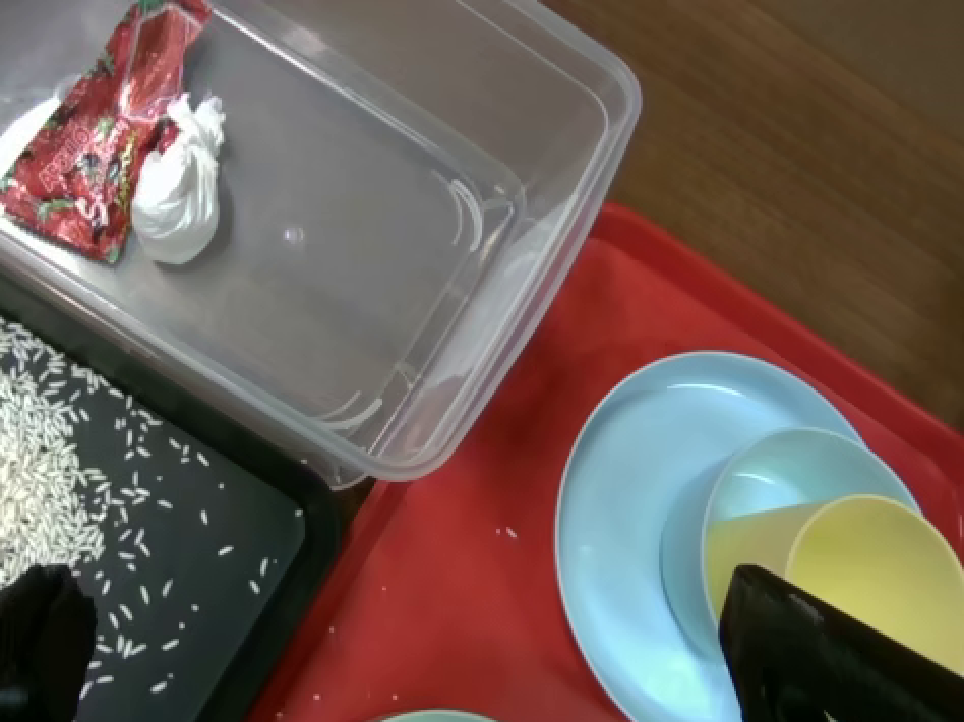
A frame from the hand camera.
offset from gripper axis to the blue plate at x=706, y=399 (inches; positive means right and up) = 5.9, -3.5
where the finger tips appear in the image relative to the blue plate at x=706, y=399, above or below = below
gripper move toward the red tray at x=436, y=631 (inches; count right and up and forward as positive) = 0.5, -6.0, 5.2
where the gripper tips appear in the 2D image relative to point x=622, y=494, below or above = below
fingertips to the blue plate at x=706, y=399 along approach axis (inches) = 8.7
